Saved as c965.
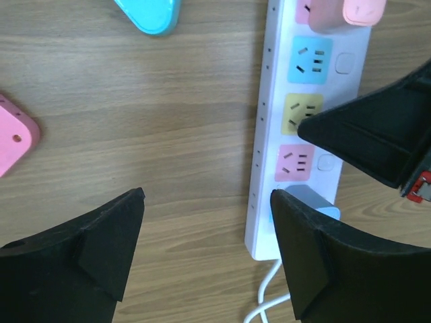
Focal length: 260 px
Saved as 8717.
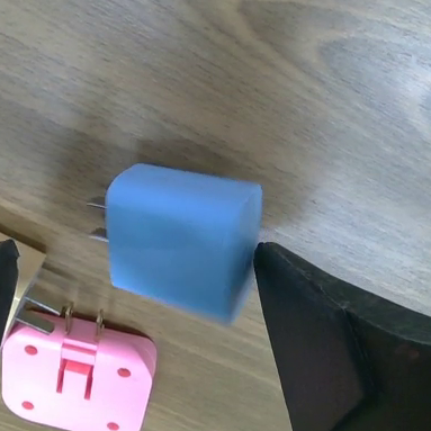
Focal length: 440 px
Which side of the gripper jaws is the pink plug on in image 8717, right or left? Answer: Left.
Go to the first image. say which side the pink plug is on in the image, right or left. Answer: Right.
